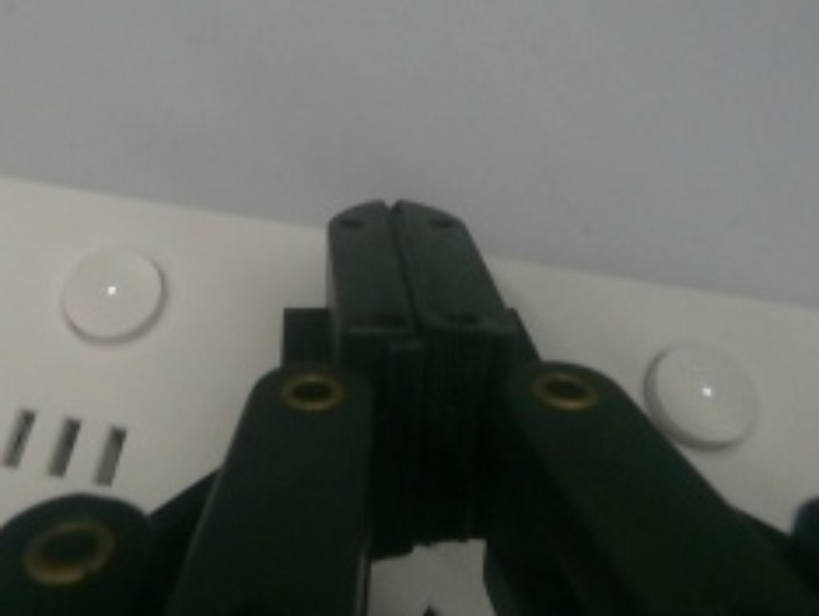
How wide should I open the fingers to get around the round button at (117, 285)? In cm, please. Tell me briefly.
About 1.4 cm across.
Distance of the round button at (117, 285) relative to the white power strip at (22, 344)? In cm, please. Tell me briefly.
~1.5 cm
